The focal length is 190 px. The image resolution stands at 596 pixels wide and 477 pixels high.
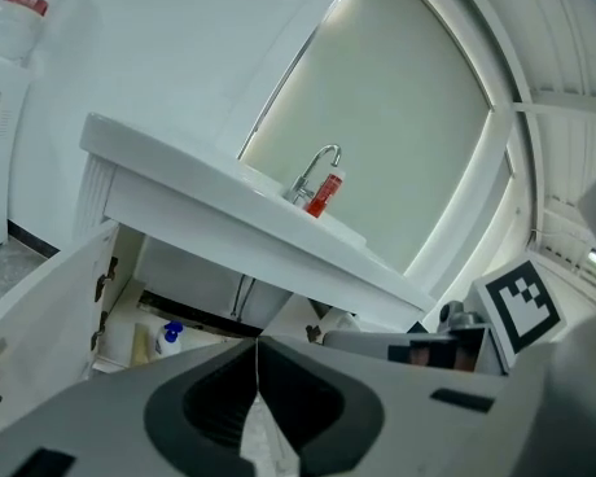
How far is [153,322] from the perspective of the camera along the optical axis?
0.528 meters

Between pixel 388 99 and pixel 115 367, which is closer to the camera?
pixel 115 367

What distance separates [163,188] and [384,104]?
46.46 inches

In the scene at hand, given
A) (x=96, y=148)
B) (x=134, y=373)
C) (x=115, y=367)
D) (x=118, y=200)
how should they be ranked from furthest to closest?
1. (x=115, y=367)
2. (x=118, y=200)
3. (x=96, y=148)
4. (x=134, y=373)

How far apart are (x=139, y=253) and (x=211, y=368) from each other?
825mm

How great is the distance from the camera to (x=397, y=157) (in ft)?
3.628

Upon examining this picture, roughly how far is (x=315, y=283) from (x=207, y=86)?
744 mm

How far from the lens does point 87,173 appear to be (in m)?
0.171

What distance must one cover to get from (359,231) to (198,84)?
1105mm

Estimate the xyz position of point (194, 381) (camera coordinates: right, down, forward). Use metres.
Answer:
(-0.035, 0.052, 0.054)

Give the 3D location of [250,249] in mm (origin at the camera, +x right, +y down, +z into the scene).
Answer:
(-78, 18, 318)

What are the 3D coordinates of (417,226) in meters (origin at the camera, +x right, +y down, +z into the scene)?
(0.916, -0.094, 1.435)

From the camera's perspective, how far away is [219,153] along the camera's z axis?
64.8 cm

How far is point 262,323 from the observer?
40.49 inches

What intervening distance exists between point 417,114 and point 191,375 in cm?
150.9

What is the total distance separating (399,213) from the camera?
4.240 ft

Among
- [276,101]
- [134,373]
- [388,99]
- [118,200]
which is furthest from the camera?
[388,99]

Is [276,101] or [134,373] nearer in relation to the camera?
[134,373]

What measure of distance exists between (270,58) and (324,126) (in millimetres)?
390

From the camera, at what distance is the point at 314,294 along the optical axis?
0.418 meters

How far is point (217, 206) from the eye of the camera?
24.3 centimetres

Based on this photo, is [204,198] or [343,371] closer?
[343,371]

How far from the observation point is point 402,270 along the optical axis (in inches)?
62.83
